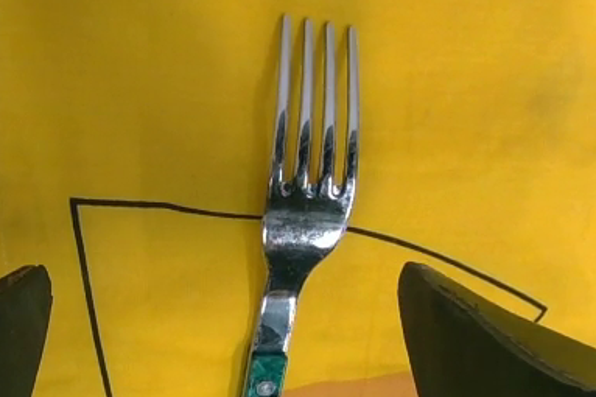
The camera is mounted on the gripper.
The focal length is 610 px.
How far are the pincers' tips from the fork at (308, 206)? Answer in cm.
3.5 centimetres

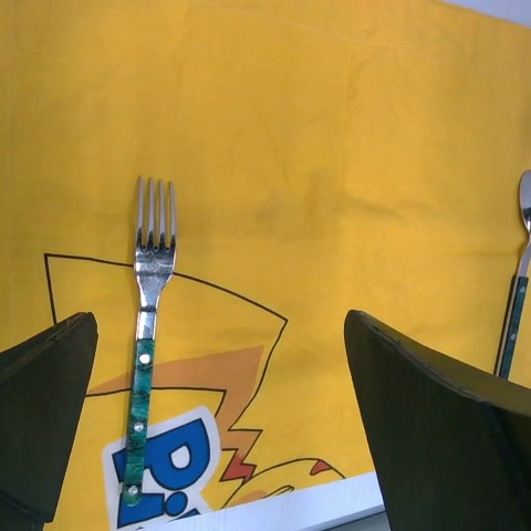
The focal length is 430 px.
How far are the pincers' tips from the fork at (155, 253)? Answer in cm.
12.2 centimetres

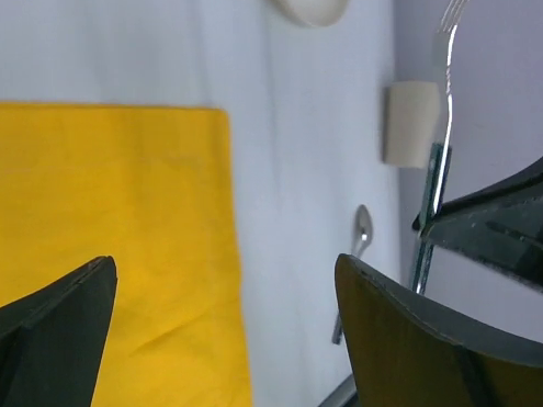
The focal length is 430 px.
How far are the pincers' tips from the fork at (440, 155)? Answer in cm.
16.7 centimetres

